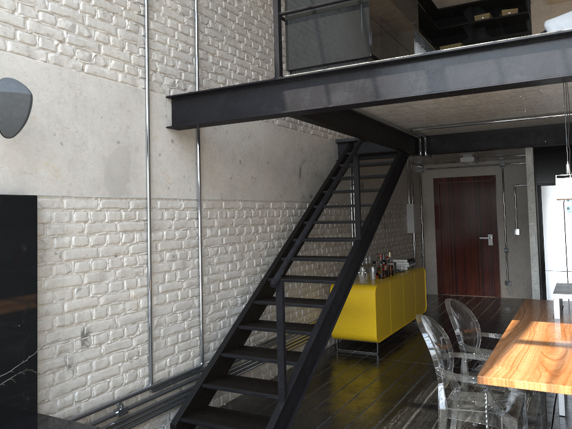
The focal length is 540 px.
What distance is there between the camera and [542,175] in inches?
269

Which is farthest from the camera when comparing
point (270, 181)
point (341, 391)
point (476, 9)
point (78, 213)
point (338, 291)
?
point (476, 9)

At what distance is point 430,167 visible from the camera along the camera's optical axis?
10428mm

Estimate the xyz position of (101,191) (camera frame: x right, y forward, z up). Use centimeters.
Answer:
(-119, 348, 15)

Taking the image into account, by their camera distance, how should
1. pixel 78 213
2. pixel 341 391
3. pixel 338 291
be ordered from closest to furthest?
pixel 78 213
pixel 338 291
pixel 341 391

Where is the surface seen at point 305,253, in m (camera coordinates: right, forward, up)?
(0.22, 6.04, -0.43)

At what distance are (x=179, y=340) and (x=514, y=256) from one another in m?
7.45

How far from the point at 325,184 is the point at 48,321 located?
355 cm

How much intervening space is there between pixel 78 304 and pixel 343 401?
243 centimetres

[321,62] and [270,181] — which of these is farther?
[270,181]

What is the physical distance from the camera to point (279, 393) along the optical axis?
12.0 ft

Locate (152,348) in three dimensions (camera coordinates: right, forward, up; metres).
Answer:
(-0.94, 3.84, -0.93)

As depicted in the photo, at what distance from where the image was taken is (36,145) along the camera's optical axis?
3.07 metres

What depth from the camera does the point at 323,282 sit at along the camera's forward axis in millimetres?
4610

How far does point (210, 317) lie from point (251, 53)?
8.15 feet

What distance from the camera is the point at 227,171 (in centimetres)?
474

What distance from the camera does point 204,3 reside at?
4491 millimetres

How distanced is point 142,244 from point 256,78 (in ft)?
7.14

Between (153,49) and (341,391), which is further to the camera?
(341,391)

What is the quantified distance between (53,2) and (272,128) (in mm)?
2621

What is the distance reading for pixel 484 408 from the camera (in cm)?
312

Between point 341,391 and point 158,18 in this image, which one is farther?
point 341,391

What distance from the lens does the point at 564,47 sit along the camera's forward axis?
9.23 ft
